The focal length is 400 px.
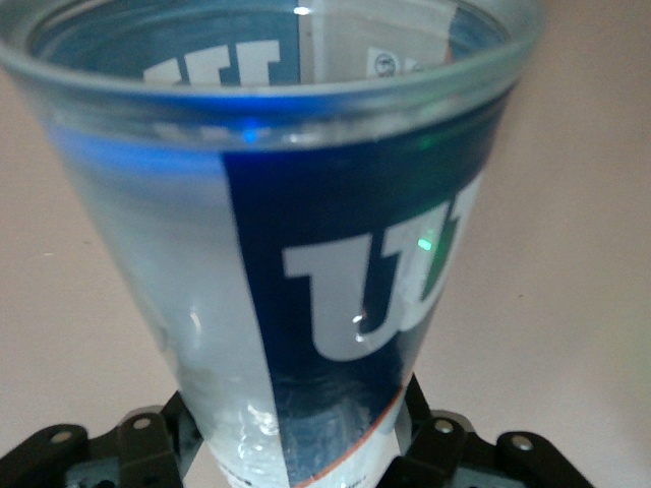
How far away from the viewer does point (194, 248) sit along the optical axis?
0.145m

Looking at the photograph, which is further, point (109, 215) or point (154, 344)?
point (154, 344)

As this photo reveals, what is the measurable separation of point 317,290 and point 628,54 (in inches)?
6.03

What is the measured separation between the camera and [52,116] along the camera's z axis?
0.152 meters

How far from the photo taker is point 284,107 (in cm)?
15.0

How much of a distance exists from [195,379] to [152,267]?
56 millimetres

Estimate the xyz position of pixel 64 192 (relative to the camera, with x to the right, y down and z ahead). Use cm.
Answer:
(-12.6, -2.7, 18.6)

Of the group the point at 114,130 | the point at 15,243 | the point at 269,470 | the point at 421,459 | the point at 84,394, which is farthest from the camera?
the point at 84,394

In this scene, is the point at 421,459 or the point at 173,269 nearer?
the point at 421,459

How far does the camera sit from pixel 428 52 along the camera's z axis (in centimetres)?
15.8

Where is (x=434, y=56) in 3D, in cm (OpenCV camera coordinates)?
(4.3, -7.8, 15.9)

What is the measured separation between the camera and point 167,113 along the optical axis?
141 millimetres

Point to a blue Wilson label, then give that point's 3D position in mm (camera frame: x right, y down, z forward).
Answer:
[305, 234], at (-9, -6, 155)

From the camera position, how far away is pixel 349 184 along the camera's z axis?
164 millimetres

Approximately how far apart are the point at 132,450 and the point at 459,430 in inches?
3.40

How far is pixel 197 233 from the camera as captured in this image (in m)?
0.144

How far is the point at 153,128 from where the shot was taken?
0.139m

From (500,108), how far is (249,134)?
107mm
